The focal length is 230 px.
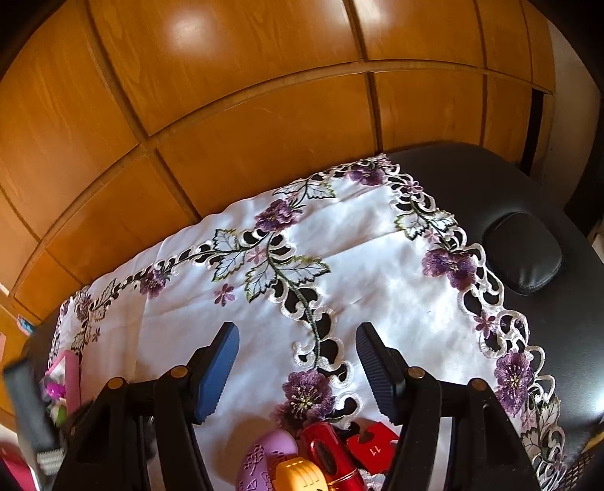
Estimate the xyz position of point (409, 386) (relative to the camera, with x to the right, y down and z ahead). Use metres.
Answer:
(0.041, 0.044, 0.068)

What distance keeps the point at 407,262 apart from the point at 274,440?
7.97 inches

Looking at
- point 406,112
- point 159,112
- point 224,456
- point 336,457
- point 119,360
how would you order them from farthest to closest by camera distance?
point 406,112 > point 159,112 > point 119,360 > point 224,456 > point 336,457

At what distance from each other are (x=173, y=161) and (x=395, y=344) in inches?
15.79

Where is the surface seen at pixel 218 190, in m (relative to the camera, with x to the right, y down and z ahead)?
(-0.141, -0.131, 0.387)

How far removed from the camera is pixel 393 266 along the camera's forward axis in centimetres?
22.0

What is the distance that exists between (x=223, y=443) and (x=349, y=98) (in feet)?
1.643

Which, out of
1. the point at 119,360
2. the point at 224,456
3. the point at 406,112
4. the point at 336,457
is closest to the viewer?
the point at 336,457

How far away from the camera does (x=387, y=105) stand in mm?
339

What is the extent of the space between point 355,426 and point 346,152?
42.5 cm

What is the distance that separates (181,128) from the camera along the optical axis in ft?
0.937

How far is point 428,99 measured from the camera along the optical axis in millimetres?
335

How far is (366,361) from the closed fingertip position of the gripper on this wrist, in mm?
45

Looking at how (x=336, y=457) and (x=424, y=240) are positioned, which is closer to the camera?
(x=336, y=457)

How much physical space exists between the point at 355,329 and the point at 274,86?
354 millimetres

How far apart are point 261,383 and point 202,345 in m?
0.080

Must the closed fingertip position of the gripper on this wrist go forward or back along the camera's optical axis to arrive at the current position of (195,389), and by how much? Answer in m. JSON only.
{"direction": "back", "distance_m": 0.062}

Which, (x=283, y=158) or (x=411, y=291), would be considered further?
(x=283, y=158)

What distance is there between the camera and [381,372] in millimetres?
79

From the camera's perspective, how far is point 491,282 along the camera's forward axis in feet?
0.576

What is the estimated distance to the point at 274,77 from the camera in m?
0.271

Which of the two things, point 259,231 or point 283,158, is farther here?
point 283,158

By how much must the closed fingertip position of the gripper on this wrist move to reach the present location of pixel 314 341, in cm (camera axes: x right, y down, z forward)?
(1.4, 3.2, 6.8)

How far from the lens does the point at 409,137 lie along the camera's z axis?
1.298 feet

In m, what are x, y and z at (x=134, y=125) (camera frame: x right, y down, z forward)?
(-0.255, -0.216, 0.248)

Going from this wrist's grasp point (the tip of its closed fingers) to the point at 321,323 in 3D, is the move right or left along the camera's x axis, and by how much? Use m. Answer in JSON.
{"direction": "right", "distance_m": 0.021}

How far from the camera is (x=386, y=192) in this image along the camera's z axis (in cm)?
28.7
